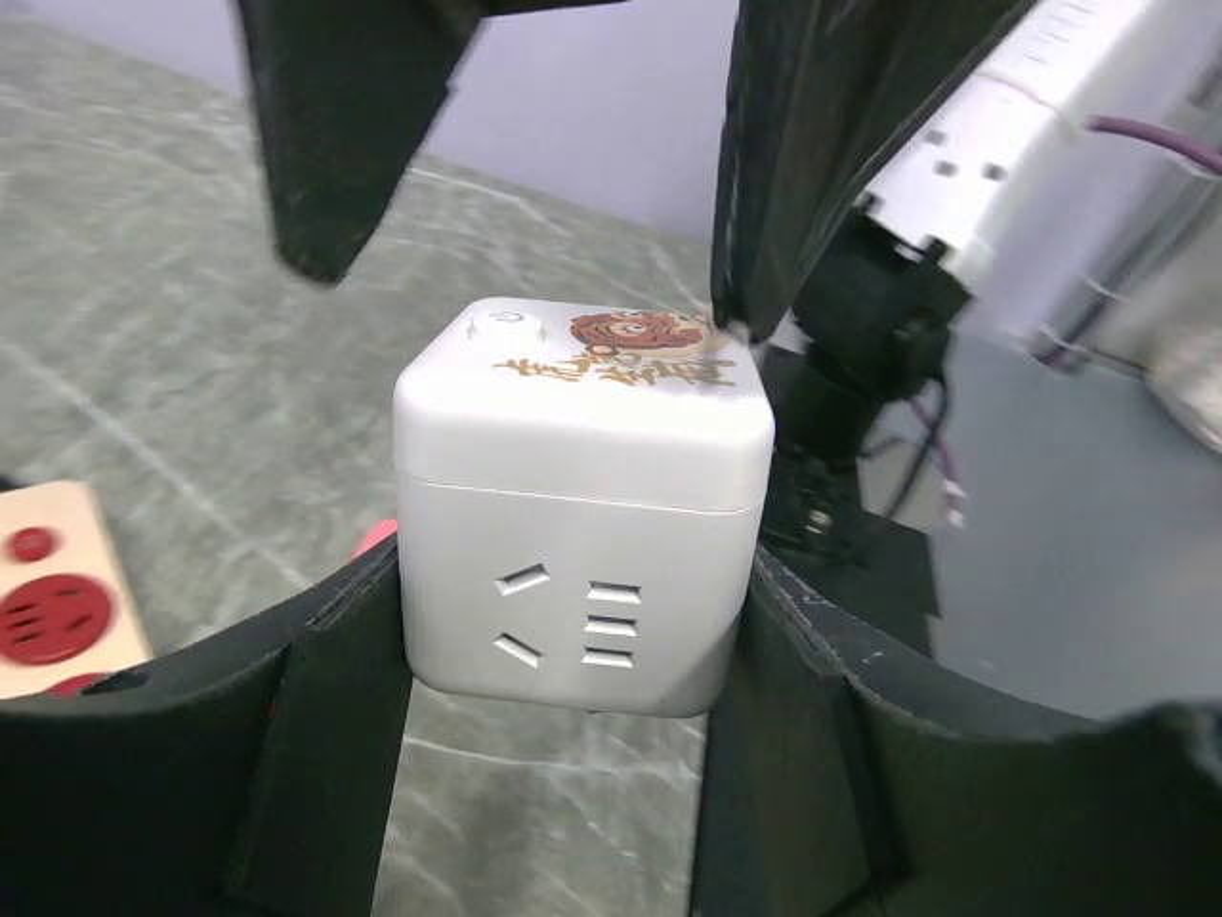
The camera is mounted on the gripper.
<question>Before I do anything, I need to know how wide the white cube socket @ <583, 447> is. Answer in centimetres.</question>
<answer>5.3 centimetres.</answer>
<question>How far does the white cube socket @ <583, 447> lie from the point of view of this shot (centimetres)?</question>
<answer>10.4 centimetres.</answer>
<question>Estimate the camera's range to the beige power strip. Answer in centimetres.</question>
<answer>25.3 centimetres.</answer>
